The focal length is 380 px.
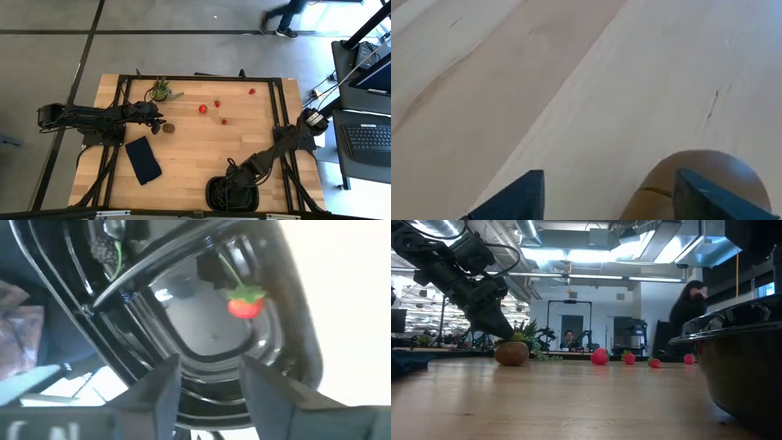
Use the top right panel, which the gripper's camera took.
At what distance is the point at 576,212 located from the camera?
160 millimetres

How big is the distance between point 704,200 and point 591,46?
14.0cm

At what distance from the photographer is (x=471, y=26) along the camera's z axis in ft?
0.638

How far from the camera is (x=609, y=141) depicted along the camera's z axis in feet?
0.599

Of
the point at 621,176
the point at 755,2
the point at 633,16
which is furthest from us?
the point at 755,2

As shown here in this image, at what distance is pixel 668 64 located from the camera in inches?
8.61

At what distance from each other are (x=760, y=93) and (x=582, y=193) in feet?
0.427

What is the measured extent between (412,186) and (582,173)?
0.072m

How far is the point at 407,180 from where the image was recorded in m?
0.147

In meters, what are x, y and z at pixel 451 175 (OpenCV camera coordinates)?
(-0.057, 0.027, 0.153)

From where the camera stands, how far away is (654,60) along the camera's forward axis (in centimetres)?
21.7

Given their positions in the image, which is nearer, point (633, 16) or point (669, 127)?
point (669, 127)

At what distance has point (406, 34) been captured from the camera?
7.14 inches

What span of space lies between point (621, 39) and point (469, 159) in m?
0.111

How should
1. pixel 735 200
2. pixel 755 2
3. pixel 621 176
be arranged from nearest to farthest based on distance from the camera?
1. pixel 735 200
2. pixel 621 176
3. pixel 755 2

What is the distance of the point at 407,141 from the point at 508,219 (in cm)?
10.3

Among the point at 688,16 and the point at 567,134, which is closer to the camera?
the point at 567,134

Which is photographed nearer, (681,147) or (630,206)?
(630,206)

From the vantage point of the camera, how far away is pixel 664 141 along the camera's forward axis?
7.54 inches

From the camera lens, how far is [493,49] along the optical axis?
0.191 metres

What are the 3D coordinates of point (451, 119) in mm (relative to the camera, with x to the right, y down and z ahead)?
(-61, 4, 166)

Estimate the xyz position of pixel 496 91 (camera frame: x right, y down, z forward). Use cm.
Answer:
(-4.3, -0.9, 17.9)

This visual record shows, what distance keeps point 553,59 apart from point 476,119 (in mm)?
54
